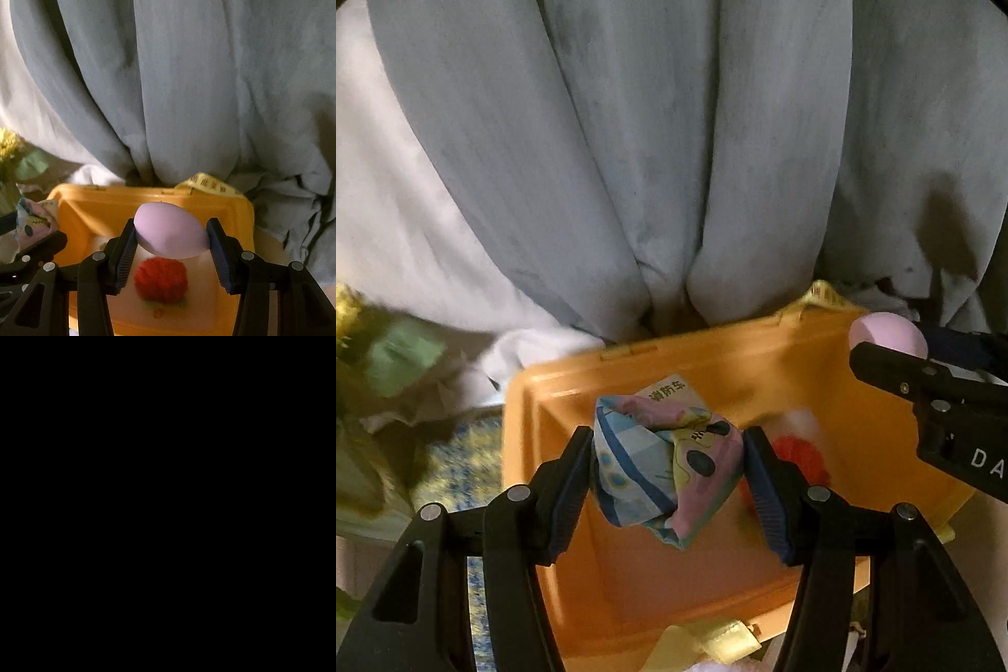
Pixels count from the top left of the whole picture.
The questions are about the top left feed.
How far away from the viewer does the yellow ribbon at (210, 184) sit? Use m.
Approximately 0.199 m.
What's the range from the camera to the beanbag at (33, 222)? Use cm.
11.4 cm or so.
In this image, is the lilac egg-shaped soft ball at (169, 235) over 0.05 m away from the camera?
Yes.
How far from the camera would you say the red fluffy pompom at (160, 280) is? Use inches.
Somewhere near 7.7 in.
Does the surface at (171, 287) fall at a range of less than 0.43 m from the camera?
Yes.
